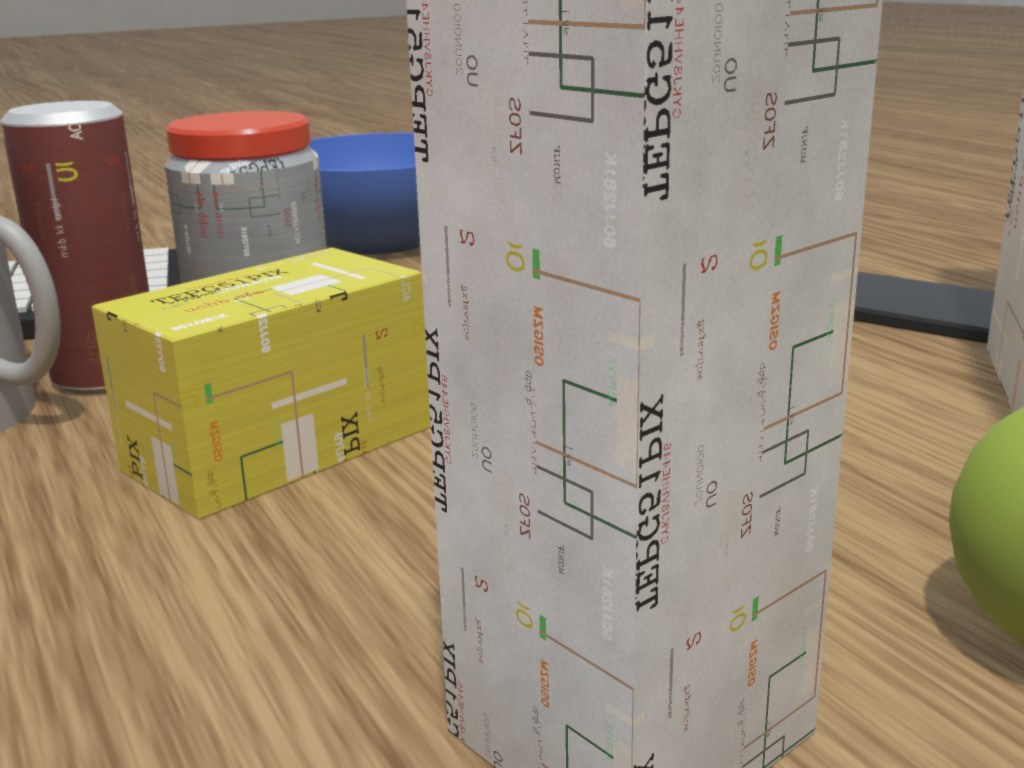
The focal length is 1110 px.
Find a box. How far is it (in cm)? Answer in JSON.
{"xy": [263, 375], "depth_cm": 42.1}
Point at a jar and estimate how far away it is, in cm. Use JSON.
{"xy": [242, 191], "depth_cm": 55.0}
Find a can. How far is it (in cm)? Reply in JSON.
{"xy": [78, 219], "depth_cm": 50.6}
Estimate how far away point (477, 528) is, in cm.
26.3
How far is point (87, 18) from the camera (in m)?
3.17
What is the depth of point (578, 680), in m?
0.25
